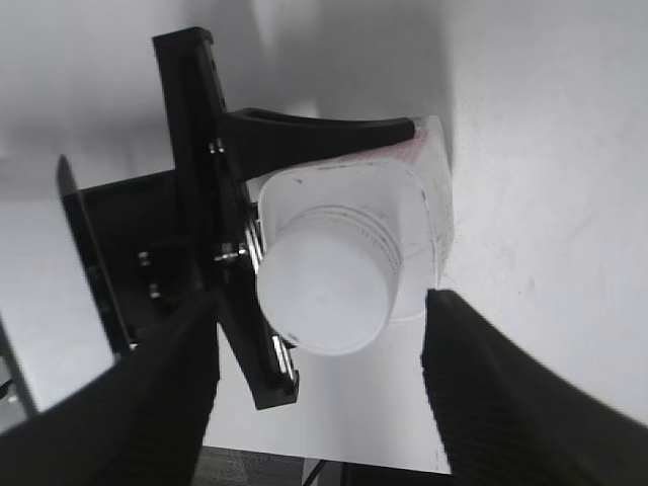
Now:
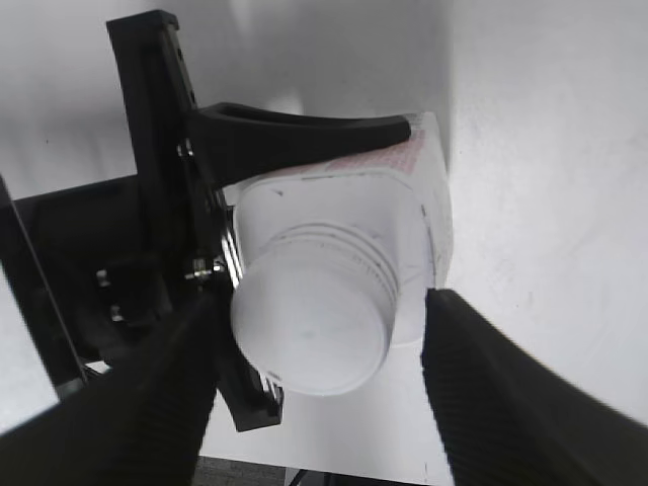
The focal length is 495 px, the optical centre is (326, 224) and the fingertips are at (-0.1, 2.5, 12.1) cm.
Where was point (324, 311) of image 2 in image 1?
[335, 277]
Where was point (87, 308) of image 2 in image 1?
[129, 285]
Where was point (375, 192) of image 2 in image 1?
[381, 178]
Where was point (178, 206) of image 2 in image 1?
[209, 197]
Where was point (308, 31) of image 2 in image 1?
[324, 43]
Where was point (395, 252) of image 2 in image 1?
[398, 230]
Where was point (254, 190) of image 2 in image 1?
[277, 180]
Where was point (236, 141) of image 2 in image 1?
[261, 138]
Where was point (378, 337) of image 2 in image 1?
[382, 298]
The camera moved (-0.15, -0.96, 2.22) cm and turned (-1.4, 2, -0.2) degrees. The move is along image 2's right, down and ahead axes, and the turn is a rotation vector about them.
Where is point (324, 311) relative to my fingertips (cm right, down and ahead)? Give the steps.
Match in image 1: (335, 277)
Lens distortion: small
Corrected for the turn = (335, 277) rotated by (1.4, -2, 0.2) degrees = (318, 265)
Disparity in y = 265 − 311 = -46 px
Pixels from centre = 265 − 224 = 41 px
Depth = (focal length × move down − pixels from centre × move ahead) / disparity = (495 × (-0.96) − 41 × 2.22) / (-46) = (-475.2 − 91.02) / (-46) = -566.22 / (-46) = 12.3 cm
Right of the camera = (x − centre x) × depth / focal length = (324 − 326) × 12.3 / 495 = 0.0 cm
Down from the camera = (y − centre y) × depth / focal length = (311 − 224) × 12.3 / 495 = 2.2 cm
Offset = (right, down, depth) − fingertips = (0.0, 2.2, 12.3) − (-0.1, 2.5, 12.1) = (0.1, -0.3, 0.2) cm
Between the fingers? yes
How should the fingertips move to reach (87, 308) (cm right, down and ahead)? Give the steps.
Match in image 1: (129, 285)
Lens distortion: small
Corrected for the turn = (129, 285) rotated by (1.4, -2, 0.2) degrees = (109, 273)
Disparity in y = 273 − 308 = -35 px
Pixels from centre = 273 − 224 = 49 px
Depth = (focal length × move down − pixels from centre × move ahead) / disparity = (495 × (-0.96) − 49 × 2.22) / (-35) = (-475.2 − 108.78) / (-35) = -583.98 / (-35) = 16.7 cm
Right of the camera = (x − centre x) × depth / focal length = (87 − 326) × 16.7 / 495 = -8.1 cm
Down from the camera = (y − centre y) × depth / focal length = (308 − 224) × 16.7 / 495 = 2.8 cm
Offset = (right, down, depth) − fingertips = (-8.1, 2.8, 16.7) − (-0.1, 2.5, 12.1) = (-8.0, 0.3, 4.6) cm
Between the fingers? no
